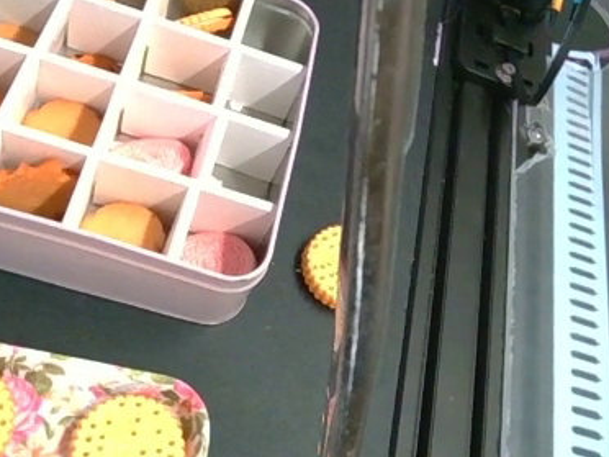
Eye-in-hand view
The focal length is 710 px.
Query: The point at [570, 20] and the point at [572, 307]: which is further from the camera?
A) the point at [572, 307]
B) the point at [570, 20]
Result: B
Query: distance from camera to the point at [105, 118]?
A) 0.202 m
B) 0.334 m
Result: B
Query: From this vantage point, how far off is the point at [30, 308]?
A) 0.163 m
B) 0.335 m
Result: B
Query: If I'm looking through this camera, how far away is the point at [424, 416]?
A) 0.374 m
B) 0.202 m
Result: A
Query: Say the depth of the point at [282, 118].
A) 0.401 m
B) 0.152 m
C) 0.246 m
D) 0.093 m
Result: A
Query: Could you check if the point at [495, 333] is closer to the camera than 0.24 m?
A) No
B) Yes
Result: A
